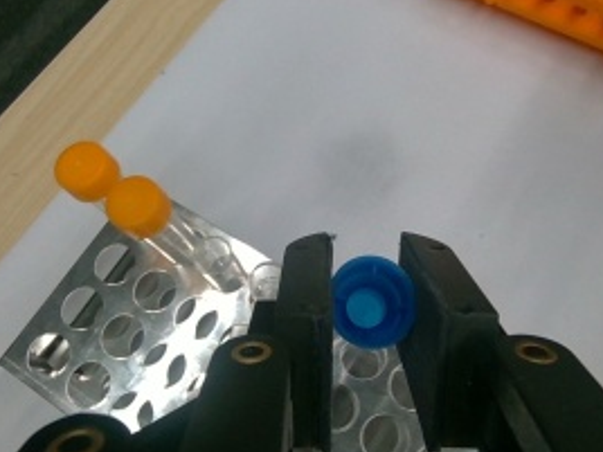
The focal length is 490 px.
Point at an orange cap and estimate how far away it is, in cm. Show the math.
Position in the image: (86, 167)
Endpoints: (65, 150), (107, 191)
Size in pixels = sqrt((107 - 65)^2 + (191 - 150)^2) = 59 px
True size ≈ 2.2 cm
Depth = focal length * true size / size in pixels = 490 * 2.2 / 59 = 18.3 cm
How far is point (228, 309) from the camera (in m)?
0.213
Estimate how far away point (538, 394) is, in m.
0.063
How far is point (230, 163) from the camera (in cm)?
31.9
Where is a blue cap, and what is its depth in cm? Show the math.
Position in the image: (374, 295)
Endpoints: (374, 257), (374, 347)
Size in pixels = 347 - 257 = 90 px
True size ≈ 1.7 cm
Depth = focal length * true size / size in pixels = 490 * 1.7 / 90 = 9.3 cm
